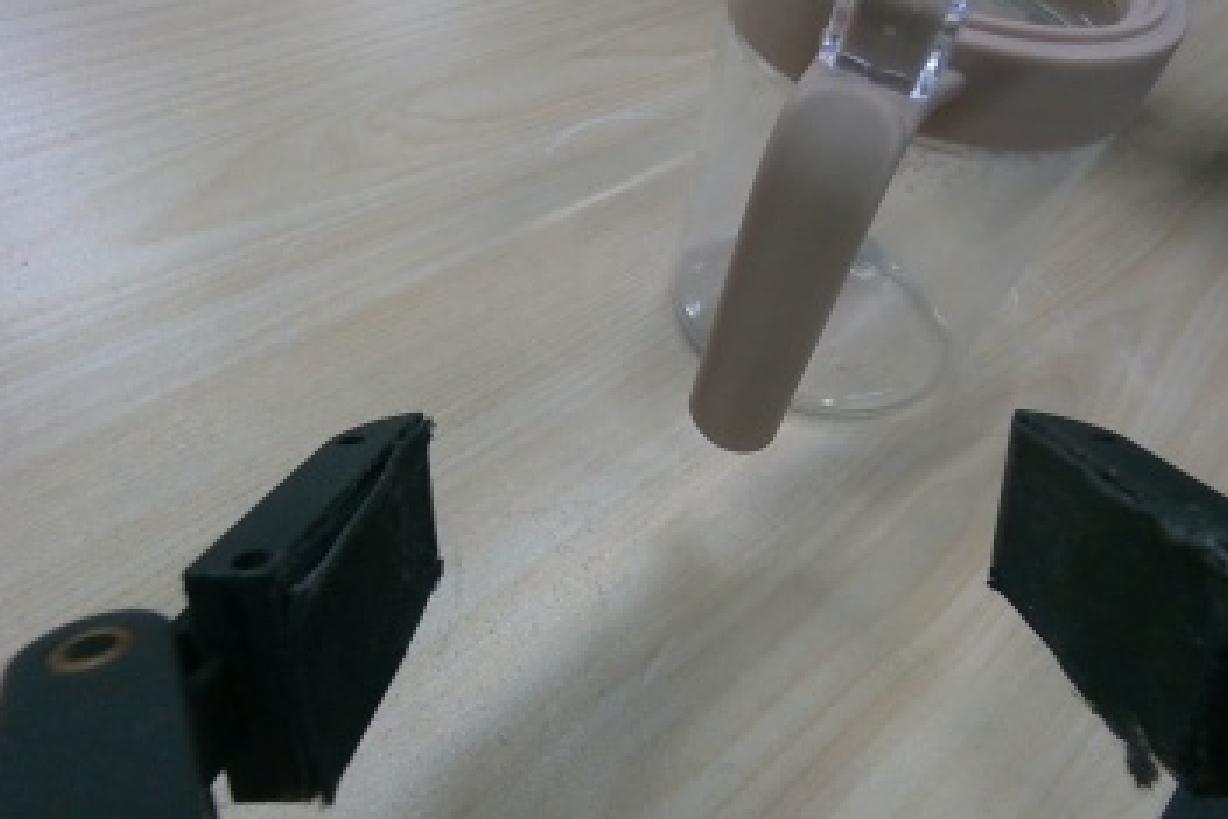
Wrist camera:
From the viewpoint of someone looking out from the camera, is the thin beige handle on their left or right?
right
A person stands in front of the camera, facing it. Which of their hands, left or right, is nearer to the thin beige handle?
left
